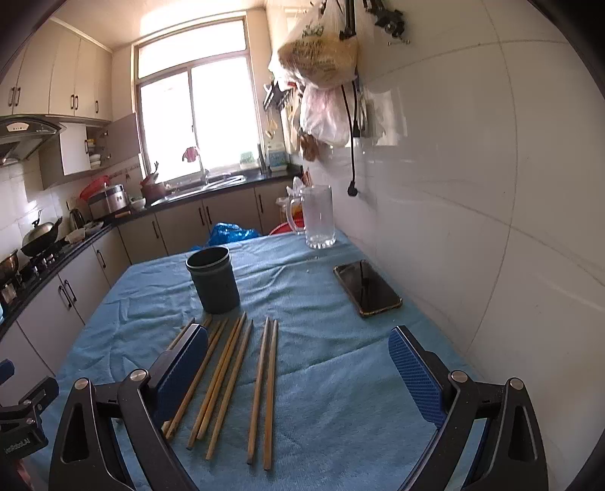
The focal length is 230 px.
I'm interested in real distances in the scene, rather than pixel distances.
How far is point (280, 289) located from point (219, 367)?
0.203 meters

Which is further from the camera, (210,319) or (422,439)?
(210,319)

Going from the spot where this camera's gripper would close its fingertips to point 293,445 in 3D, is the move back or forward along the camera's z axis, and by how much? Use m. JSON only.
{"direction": "forward", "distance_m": 0.054}

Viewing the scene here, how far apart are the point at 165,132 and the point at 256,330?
2180 millimetres

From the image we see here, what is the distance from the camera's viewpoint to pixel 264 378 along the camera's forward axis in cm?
27.0

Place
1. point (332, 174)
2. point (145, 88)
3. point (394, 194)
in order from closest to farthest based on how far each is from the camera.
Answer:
point (394, 194) < point (332, 174) < point (145, 88)

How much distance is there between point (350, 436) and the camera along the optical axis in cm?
18.5

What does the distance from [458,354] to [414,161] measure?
1.336 feet

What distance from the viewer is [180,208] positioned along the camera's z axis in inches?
55.82

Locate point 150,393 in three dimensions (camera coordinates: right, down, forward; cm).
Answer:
(-5.1, 4.6, 5.8)

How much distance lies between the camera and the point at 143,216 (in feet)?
4.479

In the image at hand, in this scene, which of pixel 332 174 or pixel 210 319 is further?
pixel 332 174

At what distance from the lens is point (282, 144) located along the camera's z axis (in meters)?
1.749

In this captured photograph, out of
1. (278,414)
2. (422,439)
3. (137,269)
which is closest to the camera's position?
(422,439)

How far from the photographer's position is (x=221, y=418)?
0.701 feet

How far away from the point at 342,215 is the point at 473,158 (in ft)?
2.322

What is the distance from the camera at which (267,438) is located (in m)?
0.191

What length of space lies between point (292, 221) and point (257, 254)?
13.0cm

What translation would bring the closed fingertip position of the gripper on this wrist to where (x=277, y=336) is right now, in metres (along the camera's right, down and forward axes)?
(-0.032, 0.078, 0.209)

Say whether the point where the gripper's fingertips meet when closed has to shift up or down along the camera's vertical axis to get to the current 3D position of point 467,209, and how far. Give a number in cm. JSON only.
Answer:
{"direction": "up", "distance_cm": 13.1}

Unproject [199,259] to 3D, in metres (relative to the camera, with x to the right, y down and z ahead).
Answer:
(-0.183, -0.002, 0.405)

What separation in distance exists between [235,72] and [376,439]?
8.049ft

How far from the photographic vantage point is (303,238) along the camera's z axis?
2.179 ft

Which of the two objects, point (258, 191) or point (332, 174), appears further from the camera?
point (258, 191)

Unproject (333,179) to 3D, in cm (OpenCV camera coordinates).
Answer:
(15.8, -36.0, 97.8)

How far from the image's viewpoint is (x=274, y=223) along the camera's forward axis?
5.302ft

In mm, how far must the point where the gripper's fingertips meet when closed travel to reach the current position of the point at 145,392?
90
